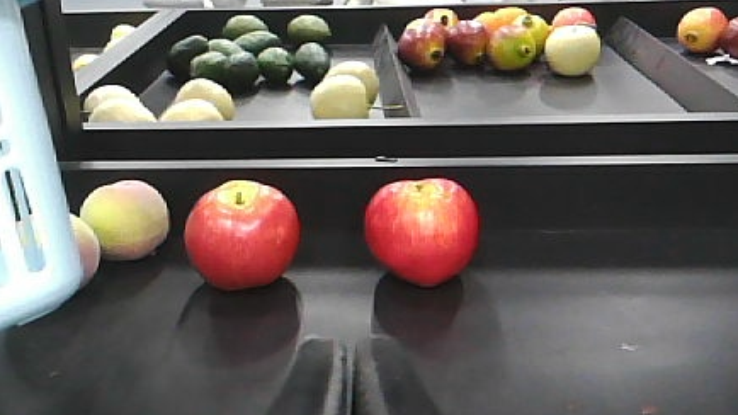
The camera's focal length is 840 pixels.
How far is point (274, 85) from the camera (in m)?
1.341
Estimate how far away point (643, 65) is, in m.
1.370
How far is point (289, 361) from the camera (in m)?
0.636
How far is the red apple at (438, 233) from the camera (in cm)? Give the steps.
Physical size ≈ 9.6 cm
Opposite edges: (366, 233), (478, 233)
Apparent size = 478 − 366 = 112 px
Depth = focal length × physical size / apparent size = 840 × 9.6 / 112 = 72.0 cm
